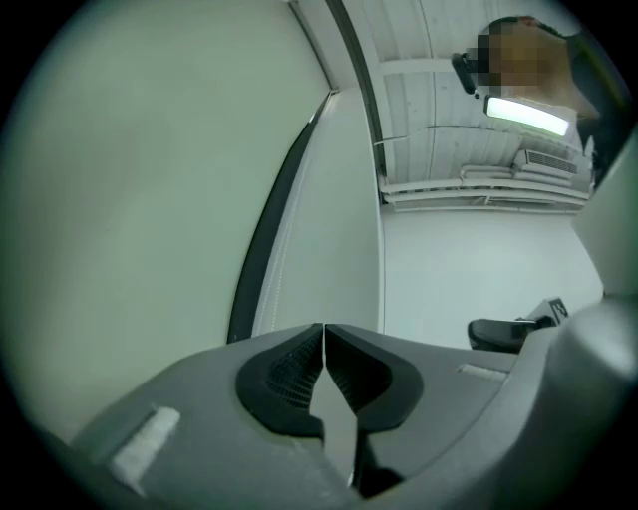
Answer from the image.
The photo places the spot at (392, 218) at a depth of 72.3 inches.
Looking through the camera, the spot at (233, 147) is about 9.6 inches away.
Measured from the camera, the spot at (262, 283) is 11.6 inches away.
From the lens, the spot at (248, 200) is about 11.6 inches away.
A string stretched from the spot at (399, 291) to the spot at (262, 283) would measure 62.6 inches.
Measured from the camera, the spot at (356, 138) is 15.2 inches away.
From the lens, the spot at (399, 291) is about 58.6 inches away.
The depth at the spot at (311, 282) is 10.0 inches.
